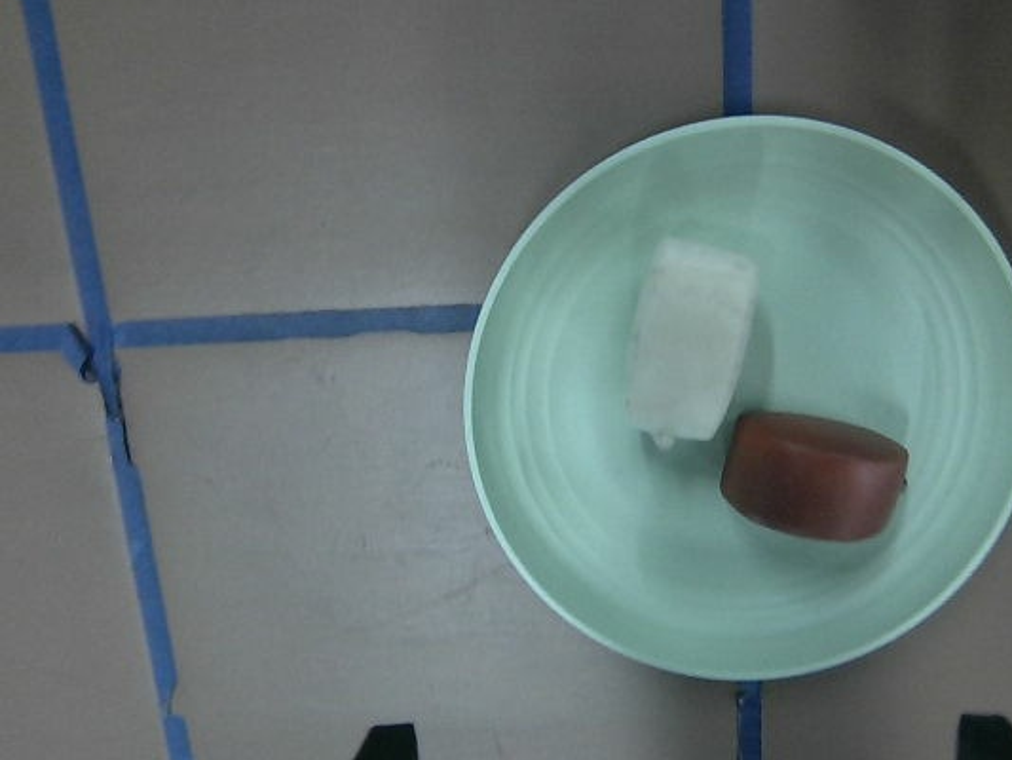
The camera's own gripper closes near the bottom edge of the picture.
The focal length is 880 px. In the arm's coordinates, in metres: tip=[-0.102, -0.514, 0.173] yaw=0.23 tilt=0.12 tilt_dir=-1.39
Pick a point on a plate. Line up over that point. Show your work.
Plate: at (893, 329)
Where the gripper would land: (650, 471)
Offset right in the picture ≈ 0.088 m
Offset up in the picture ≈ 0.053 m
Picture right, in the arm's axes = (cos(yaw), sin(yaw)) = (cos(0.23), sin(0.23)) = (0.974, 0.228)
Picture up, in the arm's axes = (-sin(yaw), cos(yaw)) = (-0.228, 0.974)
Move = offset right × picture right + offset up × picture up = 0.088 × (0.974, 0.228) + 0.053 × (-0.228, 0.974) = (0.074, 0.072) m
New position = tip + move = (-0.102, -0.514) + (0.074, 0.072) = (-0.028, -0.442) m
Length of the move = √(0.074² + 0.072²) = 0.103 m
Lined up already (within 0.02 m)? 0.103 ≥ 0.02, so no
